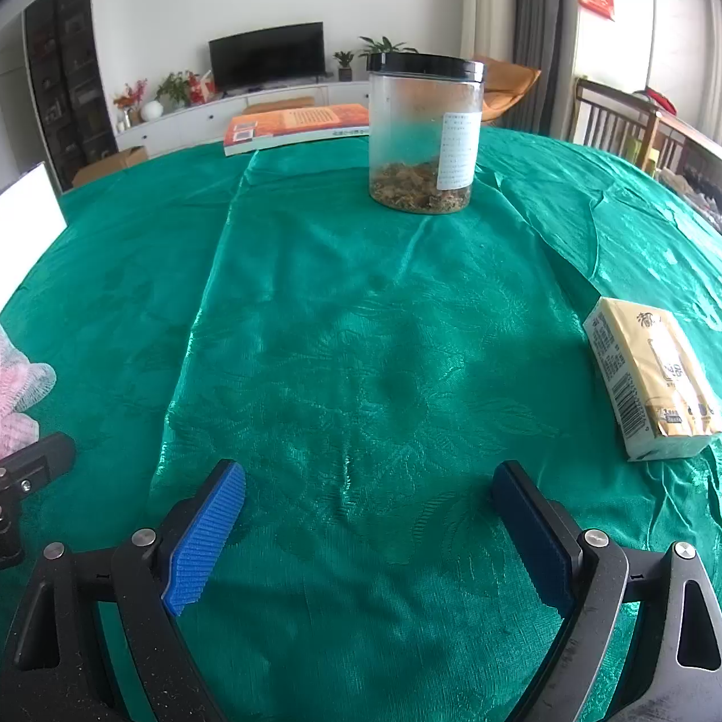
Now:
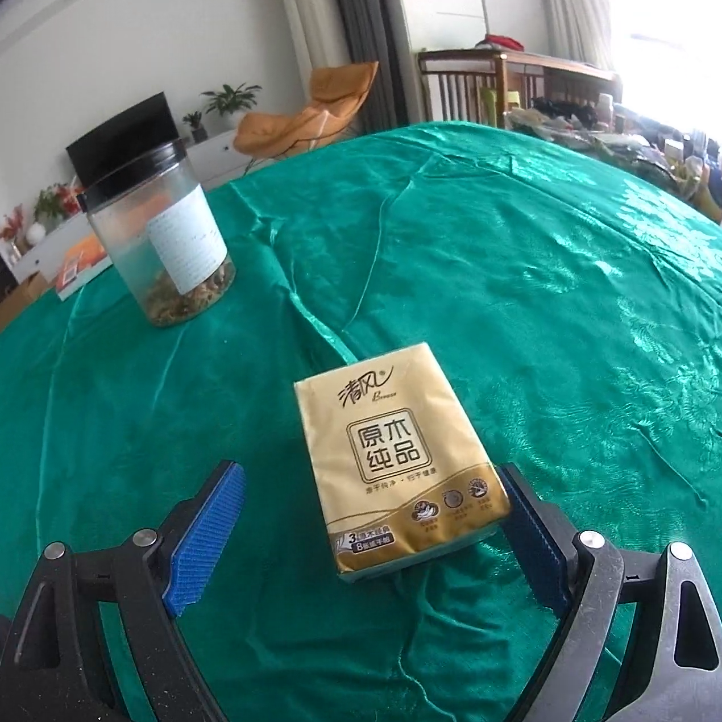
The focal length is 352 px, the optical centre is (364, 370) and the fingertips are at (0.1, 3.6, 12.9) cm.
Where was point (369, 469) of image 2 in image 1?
[666, 372]
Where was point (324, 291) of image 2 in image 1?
[563, 247]
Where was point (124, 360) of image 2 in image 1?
[346, 220]
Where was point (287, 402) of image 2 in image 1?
[558, 314]
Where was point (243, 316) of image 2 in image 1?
[492, 233]
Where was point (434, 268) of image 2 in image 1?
[638, 270]
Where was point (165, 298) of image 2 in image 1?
[401, 186]
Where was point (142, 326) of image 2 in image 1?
[364, 200]
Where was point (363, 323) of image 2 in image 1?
[600, 284]
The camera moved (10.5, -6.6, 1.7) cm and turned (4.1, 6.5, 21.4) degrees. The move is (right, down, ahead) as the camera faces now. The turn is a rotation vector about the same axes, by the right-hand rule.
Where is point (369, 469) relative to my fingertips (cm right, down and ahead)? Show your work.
Match in image 1: (666, 372)
Lens distortion: too large to triangulate
Depth by eye ≈ 10.5 cm
Right of the camera = (x − centre x) × depth / focal length = (369 − 364) × 10.5 / 352 = 0.1 cm
Down from the camera = (y − centre y) × depth / focal length = (469 − 370) × 10.5 / 352 = 3.0 cm
Offset = (right, down, depth) − fingertips = (0.1, 3.0, 10.5) − (0.1, 3.6, 12.9) = (0.0, -0.6, -2.4) cm
Between the fingers? maybe
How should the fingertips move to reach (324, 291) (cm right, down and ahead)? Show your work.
Match in image 1: (563, 247)
Lens distortion: too large to triangulate
Depth by eye ≈ 21.7 cm
Right of the camera = (x − centre x) × depth / focal length = (324 − 364) × 21.7 / 352 = -2.5 cm
Down from the camera = (y − centre y) × depth / focal length = (291 − 370) × 21.7 / 352 = -4.9 cm
Offset = (right, down, depth) − fingertips = (-2.5, -4.9, 21.7) − (0.1, 3.6, 12.9) = (-2.6, -8.5, 8.8) cm
Between the fingers? no
